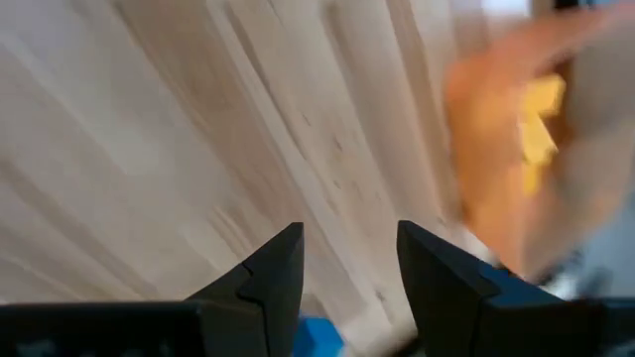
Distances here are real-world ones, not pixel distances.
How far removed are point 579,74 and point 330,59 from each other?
0.733 ft

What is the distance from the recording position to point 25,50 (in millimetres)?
136

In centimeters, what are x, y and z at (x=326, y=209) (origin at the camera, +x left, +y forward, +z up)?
(-0.3, 23.9, -2.3)

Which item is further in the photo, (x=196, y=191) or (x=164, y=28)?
(x=196, y=191)

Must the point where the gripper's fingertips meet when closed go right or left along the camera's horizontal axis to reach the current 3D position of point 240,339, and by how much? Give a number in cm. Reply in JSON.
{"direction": "left", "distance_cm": 2.3}

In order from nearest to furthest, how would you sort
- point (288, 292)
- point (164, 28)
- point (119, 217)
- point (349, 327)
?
point (288, 292), point (164, 28), point (119, 217), point (349, 327)

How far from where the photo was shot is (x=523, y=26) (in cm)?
24.9

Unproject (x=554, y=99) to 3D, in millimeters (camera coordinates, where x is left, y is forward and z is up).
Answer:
(-195, 269, 67)

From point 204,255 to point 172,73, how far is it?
0.374ft

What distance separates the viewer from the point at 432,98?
0.791 ft

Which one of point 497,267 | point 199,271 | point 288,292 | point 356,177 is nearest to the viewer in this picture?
point 288,292

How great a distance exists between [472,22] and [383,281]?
0.739 feet

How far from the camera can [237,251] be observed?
0.22 meters

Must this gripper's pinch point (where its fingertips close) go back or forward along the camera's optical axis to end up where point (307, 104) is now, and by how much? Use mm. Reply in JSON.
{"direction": "forward", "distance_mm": 91}

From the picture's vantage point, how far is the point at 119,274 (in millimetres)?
191

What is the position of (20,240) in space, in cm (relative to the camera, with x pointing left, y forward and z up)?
(15.5, 16.3, -3.1)

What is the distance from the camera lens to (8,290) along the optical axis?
169 mm

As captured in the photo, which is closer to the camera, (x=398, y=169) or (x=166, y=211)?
(x=166, y=211)

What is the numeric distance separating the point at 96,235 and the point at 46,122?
65 mm

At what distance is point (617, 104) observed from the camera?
272 millimetres

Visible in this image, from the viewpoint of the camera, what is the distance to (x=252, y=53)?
17.5 centimetres

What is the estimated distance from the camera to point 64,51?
142 millimetres

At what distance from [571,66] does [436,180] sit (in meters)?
0.15

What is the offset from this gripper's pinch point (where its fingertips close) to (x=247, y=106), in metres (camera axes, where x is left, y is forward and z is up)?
(0.054, 0.076, 0.060)

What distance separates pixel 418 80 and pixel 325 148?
0.08 meters

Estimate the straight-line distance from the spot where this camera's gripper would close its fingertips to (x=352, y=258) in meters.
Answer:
0.17

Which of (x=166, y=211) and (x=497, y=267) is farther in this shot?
(x=497, y=267)
